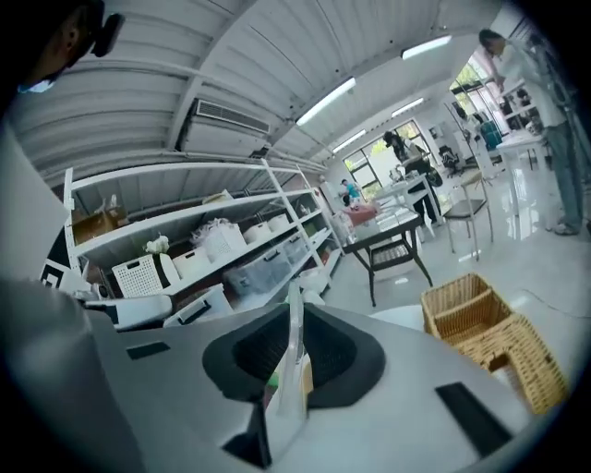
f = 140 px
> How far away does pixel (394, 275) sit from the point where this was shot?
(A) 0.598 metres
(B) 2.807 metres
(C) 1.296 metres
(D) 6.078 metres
C
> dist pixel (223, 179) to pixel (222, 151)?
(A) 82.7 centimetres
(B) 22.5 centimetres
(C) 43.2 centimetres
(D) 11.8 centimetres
A
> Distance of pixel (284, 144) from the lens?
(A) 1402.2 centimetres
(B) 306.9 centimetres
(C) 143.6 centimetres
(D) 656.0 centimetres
B
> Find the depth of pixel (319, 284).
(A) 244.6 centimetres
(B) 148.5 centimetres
B
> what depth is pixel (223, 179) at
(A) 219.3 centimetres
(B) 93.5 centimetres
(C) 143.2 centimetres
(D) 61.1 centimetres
C
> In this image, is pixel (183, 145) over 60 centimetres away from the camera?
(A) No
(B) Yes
B
